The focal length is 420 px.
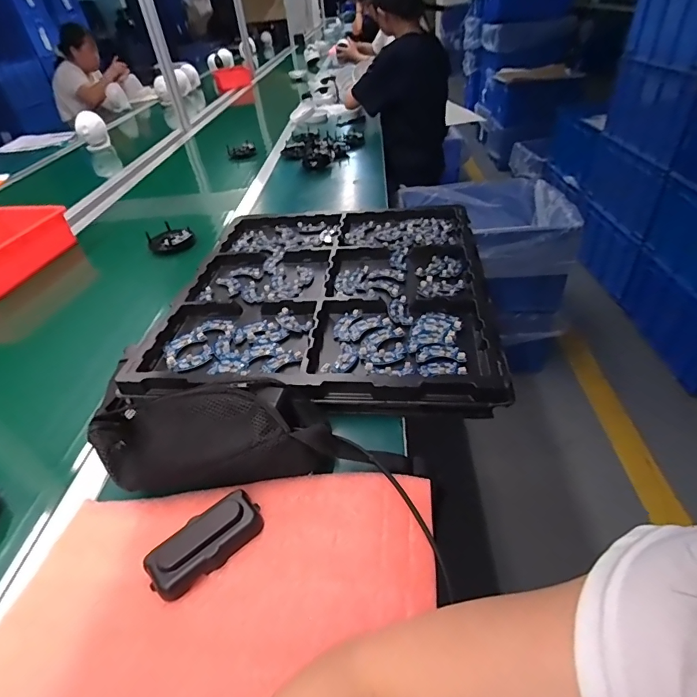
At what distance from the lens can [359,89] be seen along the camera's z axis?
169.3cm

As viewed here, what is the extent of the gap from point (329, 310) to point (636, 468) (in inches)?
46.87

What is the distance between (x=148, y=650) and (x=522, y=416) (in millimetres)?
1279

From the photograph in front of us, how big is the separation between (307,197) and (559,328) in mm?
987

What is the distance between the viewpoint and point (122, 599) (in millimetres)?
386

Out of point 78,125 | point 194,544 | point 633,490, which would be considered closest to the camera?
point 194,544

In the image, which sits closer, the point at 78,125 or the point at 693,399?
the point at 693,399

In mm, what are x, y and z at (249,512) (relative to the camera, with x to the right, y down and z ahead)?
(-99, 163, 423)

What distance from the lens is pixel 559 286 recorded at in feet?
4.618

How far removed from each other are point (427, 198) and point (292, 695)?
1653mm

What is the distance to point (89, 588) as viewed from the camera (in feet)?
1.293

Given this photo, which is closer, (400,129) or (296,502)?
(296,502)

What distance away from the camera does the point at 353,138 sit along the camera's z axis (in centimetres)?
151.9

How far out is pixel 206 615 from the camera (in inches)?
14.70

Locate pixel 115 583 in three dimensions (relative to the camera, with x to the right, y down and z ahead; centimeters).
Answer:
(-21.8, 22.0, 39.7)

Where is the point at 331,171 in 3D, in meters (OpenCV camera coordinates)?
(-0.057, -0.590, 1.413)

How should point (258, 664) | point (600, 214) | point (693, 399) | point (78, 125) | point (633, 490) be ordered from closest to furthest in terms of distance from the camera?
point (258, 664) → point (633, 490) → point (693, 399) → point (78, 125) → point (600, 214)

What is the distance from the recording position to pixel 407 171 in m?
1.958

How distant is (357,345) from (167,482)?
0.987 feet

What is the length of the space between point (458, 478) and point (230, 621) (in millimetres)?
1066

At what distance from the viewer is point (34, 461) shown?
1.007 meters

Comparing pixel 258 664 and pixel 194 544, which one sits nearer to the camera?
pixel 258 664

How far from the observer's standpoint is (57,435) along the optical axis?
1046mm
